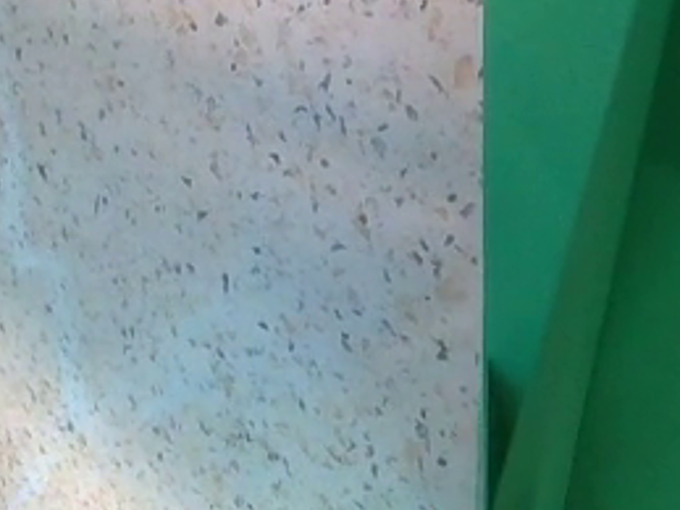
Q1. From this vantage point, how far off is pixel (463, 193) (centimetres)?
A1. 15.5cm

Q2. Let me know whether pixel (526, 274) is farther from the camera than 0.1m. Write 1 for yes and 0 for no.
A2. 1

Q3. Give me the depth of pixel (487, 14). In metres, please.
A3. 0.140m

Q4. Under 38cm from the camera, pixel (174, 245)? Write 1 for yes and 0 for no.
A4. 1

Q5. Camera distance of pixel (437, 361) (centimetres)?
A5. 17.1cm

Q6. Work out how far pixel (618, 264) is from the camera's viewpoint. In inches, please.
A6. 4.9in

